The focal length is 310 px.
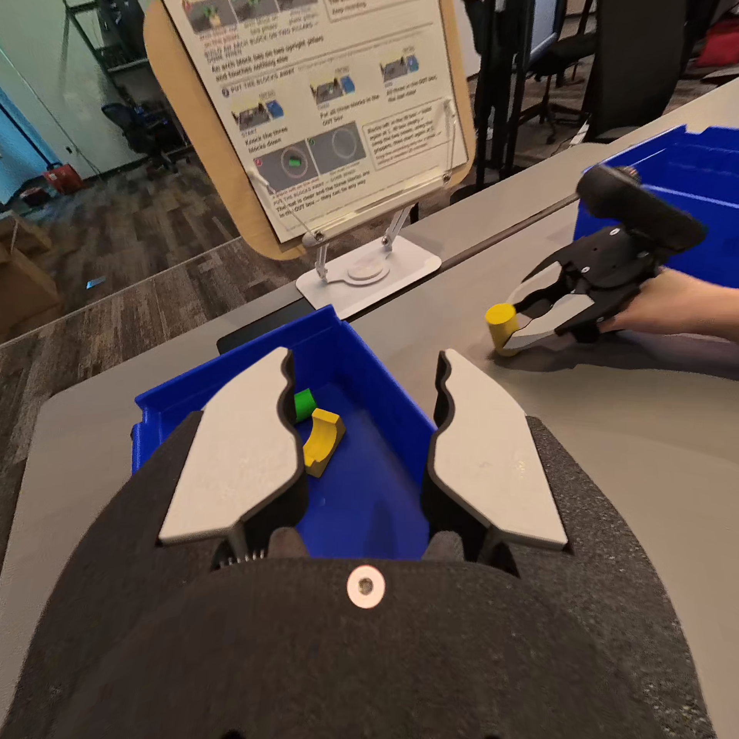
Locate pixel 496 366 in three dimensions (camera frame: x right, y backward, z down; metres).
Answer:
(0.152, -0.369, -0.003)

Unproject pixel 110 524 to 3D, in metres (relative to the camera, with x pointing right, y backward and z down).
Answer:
(-0.051, -0.061, 0.030)

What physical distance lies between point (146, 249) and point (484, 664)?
3.60 m

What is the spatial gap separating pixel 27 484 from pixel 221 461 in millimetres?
506

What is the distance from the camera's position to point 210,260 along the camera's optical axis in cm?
238.4

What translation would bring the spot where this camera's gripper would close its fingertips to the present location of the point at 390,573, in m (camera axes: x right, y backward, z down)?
(0.004, 0.093, 0.042)

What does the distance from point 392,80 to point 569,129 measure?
330.4 cm

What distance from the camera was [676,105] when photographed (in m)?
2.55

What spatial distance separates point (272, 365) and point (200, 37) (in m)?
0.36

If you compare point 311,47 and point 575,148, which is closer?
point 311,47

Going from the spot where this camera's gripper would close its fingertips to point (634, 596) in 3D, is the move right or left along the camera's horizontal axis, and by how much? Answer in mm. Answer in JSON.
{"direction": "right", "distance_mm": 46}

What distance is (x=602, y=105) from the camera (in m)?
1.03

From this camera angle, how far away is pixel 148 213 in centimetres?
348.1

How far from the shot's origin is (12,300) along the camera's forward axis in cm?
225.7

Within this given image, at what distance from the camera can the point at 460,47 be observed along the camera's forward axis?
37.6 centimetres

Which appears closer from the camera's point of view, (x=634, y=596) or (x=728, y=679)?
(x=634, y=596)

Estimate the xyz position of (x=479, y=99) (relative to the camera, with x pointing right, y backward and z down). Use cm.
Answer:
(65.8, -185.6, -161.9)

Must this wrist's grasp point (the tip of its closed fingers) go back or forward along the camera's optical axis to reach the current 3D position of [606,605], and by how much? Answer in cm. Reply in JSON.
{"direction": "back", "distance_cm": 9.3}

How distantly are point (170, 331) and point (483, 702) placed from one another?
2206mm

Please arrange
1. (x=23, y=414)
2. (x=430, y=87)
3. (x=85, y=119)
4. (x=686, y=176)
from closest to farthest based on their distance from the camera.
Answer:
(x=430, y=87)
(x=686, y=176)
(x=23, y=414)
(x=85, y=119)

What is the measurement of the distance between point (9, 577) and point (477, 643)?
1.610ft

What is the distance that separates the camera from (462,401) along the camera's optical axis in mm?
96

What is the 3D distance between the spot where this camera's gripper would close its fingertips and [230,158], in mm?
308

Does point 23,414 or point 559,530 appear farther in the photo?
point 23,414

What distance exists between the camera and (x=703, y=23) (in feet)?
9.02

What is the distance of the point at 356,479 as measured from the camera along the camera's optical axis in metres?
0.31

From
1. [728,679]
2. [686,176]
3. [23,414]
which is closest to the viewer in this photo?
[728,679]
